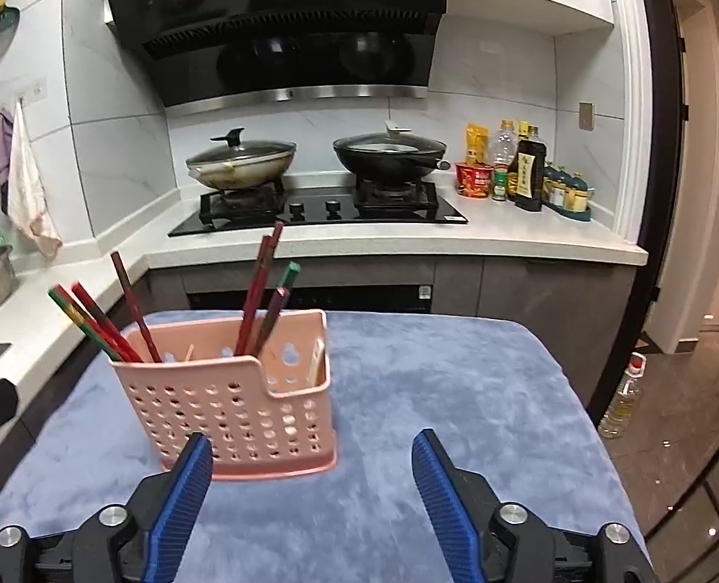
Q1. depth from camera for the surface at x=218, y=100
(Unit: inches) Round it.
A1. Approximately 44 in.

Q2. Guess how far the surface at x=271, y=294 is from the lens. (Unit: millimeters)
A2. Approximately 879 mm.

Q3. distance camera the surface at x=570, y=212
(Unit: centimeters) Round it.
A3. Approximately 109 cm.

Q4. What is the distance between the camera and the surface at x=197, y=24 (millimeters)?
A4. Approximately 801 mm.

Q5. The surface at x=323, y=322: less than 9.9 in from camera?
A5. No.

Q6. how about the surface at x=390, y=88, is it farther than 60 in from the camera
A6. No.

